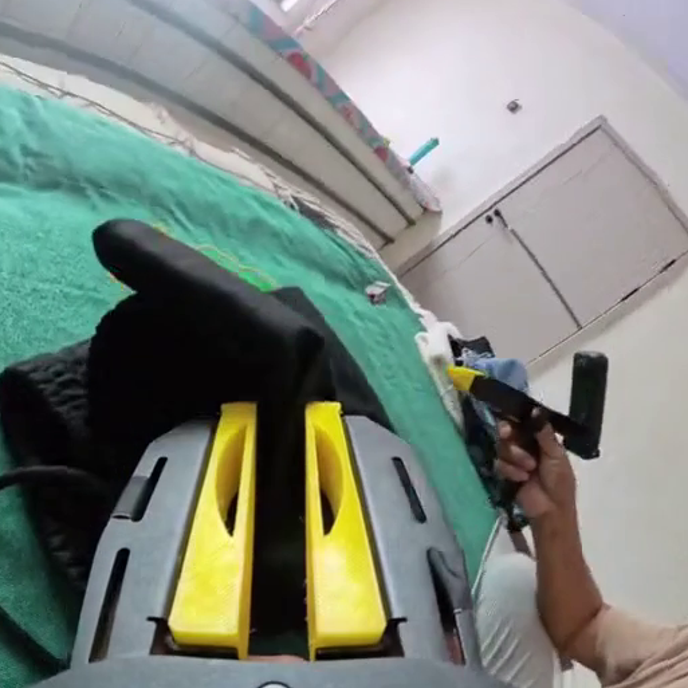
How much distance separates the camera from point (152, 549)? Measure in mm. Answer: Maybe 63 millimeters.
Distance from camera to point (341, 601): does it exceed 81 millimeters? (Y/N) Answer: N.
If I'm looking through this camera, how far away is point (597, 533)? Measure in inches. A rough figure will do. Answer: Close to 90 inches.
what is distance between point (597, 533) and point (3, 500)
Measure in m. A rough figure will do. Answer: Approximately 3.27 meters.
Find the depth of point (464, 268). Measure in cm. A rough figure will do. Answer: Estimated at 285 centimeters.
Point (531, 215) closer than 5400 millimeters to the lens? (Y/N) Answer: Y.
